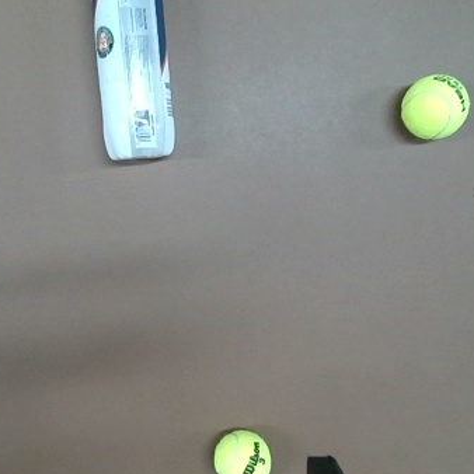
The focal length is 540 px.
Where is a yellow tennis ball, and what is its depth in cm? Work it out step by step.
Position in the image: (435, 101)
Opposite edges: (435, 75), (435, 139)
Size in pixels = 139 − 75 = 64 px
Real size ≈ 6.5 cm
Distance from the camera = focal length × real size ÷ size in pixels = 540 × 6.5 ÷ 64 = 54.8 cm
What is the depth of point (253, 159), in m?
0.621
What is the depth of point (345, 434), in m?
0.678
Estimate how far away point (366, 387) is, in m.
0.667
